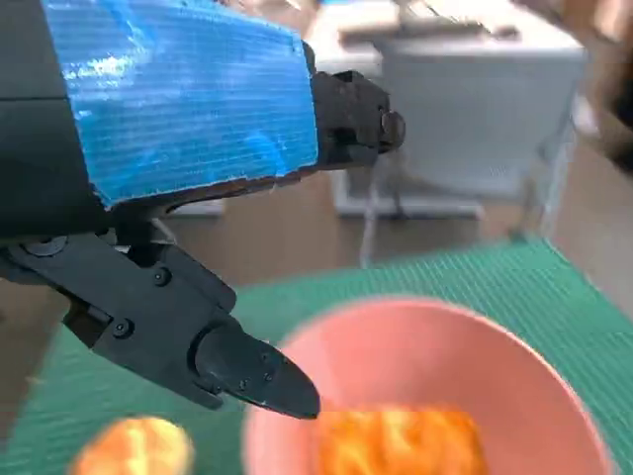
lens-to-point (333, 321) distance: 30.4 cm
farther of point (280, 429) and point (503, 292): Point (503, 292)
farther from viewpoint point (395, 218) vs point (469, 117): Point (395, 218)
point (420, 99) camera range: 100.6 cm
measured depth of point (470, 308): 40.9 cm
